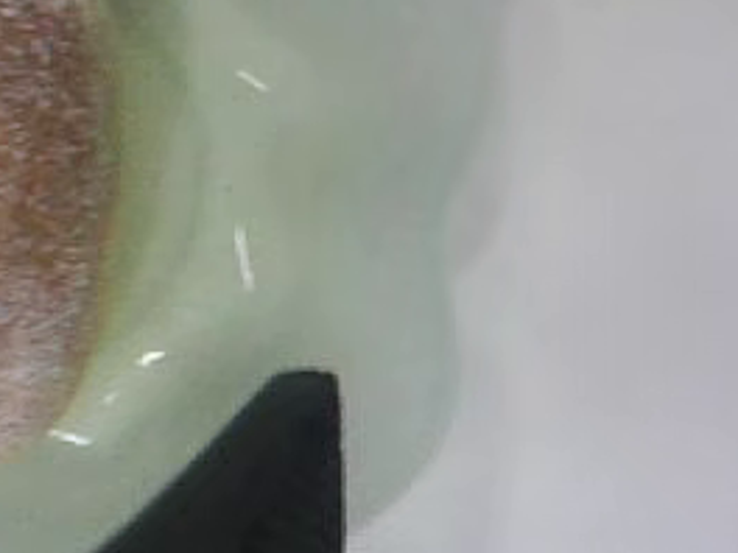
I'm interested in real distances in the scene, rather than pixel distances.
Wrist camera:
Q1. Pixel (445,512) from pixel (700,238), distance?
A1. approx. 0.083 meters

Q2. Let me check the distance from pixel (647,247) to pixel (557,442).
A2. approx. 0.048 meters

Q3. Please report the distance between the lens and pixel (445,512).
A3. approx. 0.315 meters

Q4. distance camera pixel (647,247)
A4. approx. 0.308 meters

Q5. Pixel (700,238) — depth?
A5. approx. 0.307 meters

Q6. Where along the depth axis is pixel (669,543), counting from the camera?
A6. approx. 0.312 meters

